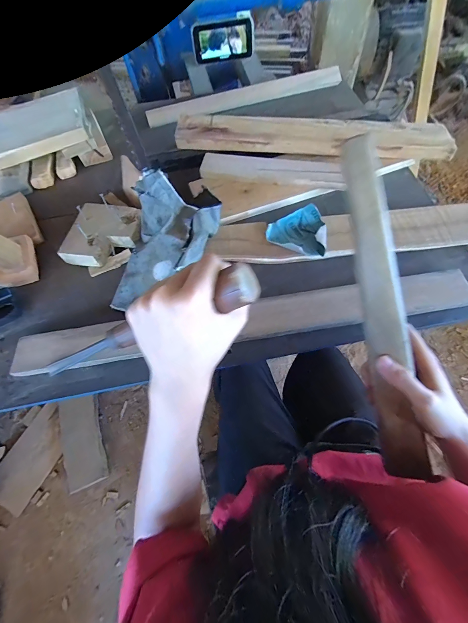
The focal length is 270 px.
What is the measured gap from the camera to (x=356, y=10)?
88.7 centimetres

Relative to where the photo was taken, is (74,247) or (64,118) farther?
(64,118)

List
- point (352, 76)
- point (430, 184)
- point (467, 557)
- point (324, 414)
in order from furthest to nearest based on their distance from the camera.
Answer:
point (430, 184)
point (352, 76)
point (324, 414)
point (467, 557)

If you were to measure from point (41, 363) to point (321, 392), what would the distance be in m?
0.614

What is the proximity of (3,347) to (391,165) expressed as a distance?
0.678 m

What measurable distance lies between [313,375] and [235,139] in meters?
0.576

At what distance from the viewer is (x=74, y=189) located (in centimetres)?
51.6

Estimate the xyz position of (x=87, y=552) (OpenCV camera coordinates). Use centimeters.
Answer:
(-47.2, 78.0, 87.2)

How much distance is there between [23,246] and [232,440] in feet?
1.615

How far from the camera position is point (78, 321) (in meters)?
0.412

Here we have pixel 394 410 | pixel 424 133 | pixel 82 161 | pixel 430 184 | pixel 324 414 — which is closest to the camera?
pixel 394 410

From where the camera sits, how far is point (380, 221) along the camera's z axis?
24.4cm

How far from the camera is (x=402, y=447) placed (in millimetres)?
300

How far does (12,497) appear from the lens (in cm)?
90.8

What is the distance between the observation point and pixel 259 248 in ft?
1.341

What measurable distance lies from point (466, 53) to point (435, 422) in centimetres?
211.3

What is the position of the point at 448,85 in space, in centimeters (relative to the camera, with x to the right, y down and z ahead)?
(117.2, -123.5, 148.7)

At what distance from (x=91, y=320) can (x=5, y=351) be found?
112 mm

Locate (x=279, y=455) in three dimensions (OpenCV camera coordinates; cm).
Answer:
(8.3, 26.4, 49.7)

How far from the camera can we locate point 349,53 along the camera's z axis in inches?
38.91

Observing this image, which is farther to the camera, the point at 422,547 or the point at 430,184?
the point at 430,184

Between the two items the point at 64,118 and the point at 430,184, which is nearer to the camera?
the point at 64,118

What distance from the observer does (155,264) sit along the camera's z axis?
0.383 m
